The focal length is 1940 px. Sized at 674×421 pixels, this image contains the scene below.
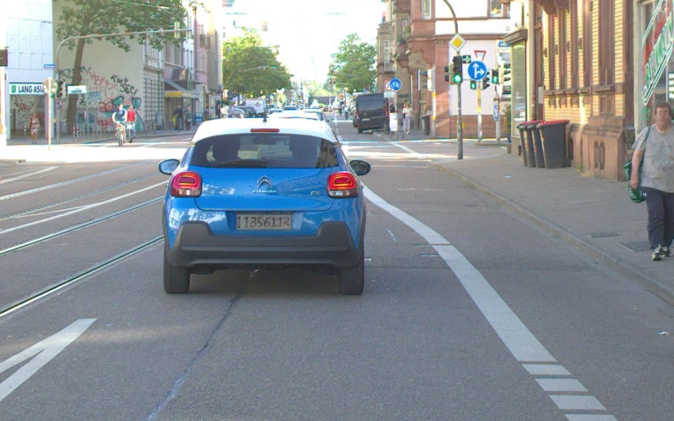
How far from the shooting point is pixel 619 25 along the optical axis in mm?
38275

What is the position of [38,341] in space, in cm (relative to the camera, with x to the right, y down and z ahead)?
(-196, 86, 1277)

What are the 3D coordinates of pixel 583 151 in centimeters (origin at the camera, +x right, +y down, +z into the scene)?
(560, -134, 4400)

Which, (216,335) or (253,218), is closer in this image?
(216,335)

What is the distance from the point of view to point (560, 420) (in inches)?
387

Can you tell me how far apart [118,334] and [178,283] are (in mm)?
2619

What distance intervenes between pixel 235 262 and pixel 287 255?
0.43m

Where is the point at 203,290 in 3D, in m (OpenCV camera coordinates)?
(-1.11, 0.66, 16.18)

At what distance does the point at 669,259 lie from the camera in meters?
19.0

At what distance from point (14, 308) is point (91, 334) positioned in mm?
1908

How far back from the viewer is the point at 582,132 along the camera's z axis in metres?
44.0

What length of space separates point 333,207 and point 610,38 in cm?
2475

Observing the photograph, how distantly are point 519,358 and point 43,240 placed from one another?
1071 cm

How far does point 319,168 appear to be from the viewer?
15.7m

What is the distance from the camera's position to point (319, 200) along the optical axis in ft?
50.8

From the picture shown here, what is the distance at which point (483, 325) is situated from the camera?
1425cm

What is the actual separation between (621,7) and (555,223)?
12860mm

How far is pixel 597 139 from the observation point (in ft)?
138

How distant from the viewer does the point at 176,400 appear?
10.4m
